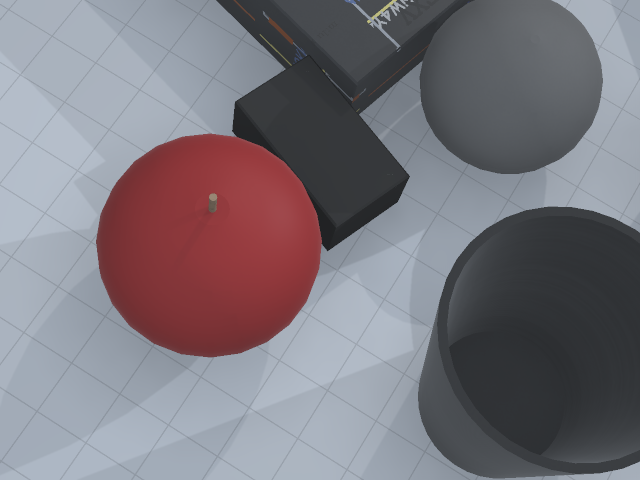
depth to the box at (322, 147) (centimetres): 43.4
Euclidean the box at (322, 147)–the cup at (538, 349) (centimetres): 11.1
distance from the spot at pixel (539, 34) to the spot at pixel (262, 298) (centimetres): 13.6
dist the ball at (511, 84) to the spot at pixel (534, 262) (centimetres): 6.5
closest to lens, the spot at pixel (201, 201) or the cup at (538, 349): spot at pixel (201, 201)
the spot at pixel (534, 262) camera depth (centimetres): 39.1
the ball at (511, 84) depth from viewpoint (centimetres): 41.1
